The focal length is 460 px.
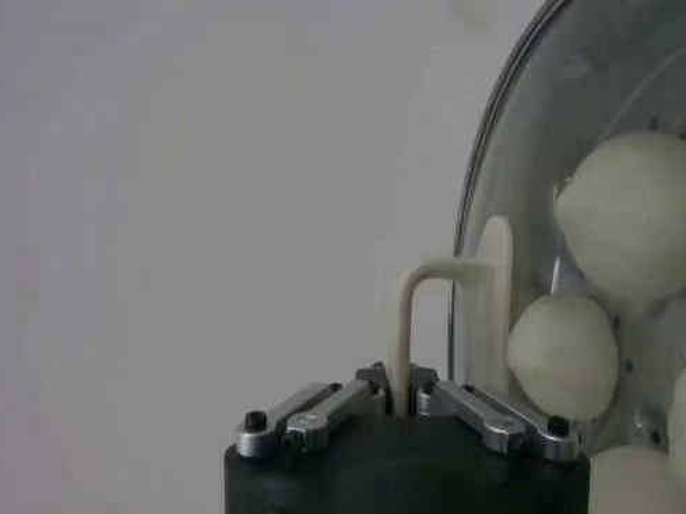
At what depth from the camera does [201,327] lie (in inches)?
20.17

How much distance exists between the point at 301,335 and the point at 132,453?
219 millimetres

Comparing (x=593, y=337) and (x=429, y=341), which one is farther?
(x=429, y=341)

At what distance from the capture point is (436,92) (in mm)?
516

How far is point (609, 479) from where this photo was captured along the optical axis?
19.8 centimetres

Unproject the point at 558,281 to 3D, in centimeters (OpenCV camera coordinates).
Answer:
(13.7, 1.6, 28.2)

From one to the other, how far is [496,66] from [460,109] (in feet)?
0.220

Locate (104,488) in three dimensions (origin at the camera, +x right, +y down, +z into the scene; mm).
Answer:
(-254, 247, 506)

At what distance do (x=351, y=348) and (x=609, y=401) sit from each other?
1.002 feet

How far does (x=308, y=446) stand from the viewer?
151 millimetres

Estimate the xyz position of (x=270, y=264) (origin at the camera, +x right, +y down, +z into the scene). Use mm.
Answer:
(-79, 9, 515)

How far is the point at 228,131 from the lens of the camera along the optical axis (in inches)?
20.18

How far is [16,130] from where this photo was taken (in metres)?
0.511

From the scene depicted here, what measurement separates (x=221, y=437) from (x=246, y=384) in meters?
0.063

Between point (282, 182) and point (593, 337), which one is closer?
point (593, 337)

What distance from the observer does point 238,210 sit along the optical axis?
1.687 feet

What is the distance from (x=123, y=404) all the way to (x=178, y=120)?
0.311m

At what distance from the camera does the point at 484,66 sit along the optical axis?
0.516 m

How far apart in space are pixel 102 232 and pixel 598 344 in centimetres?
48.5

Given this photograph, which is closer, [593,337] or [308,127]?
[593,337]

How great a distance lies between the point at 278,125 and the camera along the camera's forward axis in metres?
0.515
